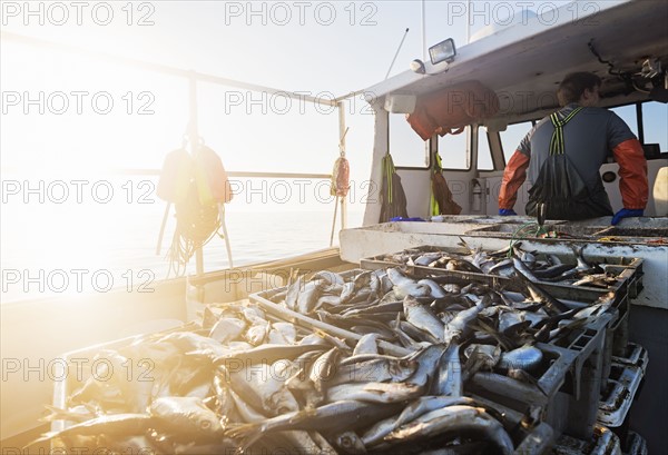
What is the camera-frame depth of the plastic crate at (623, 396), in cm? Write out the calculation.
Opposite edges: (632, 366), (607, 426)
Physical size across the line of sight ≈ 36.1 cm
Apparent size = √((632 − 607)² + (426 − 366)²) = 65 px
Focal length ≈ 380 px
Distance = focal length × physical size ÷ apparent size = 380 × 36.1 ÷ 65 = 211.0 cm
